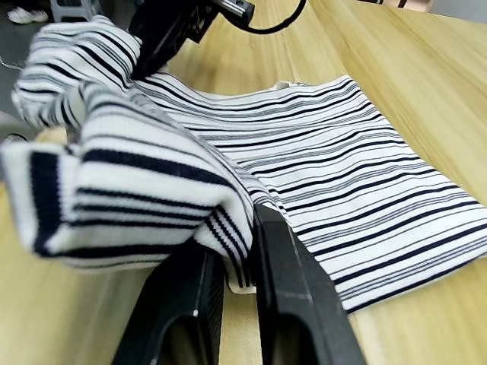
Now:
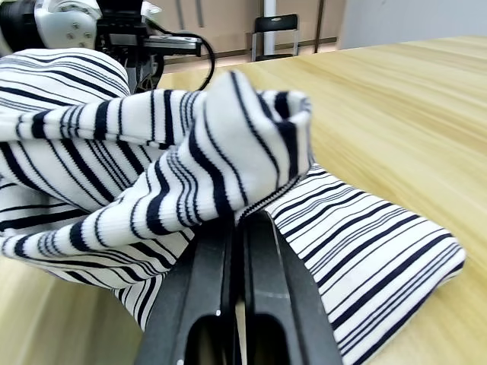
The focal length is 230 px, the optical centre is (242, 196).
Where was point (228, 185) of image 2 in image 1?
moved
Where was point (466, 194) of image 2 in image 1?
out of view
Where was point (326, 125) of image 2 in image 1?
[404, 97]
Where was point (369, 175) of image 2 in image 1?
[434, 160]
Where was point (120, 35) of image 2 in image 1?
out of view
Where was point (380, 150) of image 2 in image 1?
[451, 140]
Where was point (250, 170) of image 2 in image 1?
moved
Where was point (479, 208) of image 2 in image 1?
out of view
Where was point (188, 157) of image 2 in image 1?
moved
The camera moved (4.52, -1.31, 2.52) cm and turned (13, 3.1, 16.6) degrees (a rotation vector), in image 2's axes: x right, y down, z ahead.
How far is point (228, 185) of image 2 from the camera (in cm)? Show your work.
Same point in image 1: it moved, so can't triangulate
Depth by eye ≈ 6.9 cm
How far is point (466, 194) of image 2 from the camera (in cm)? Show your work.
Same point in image 1: out of view, so can't triangulate
Depth by eye ≈ 18.7 cm
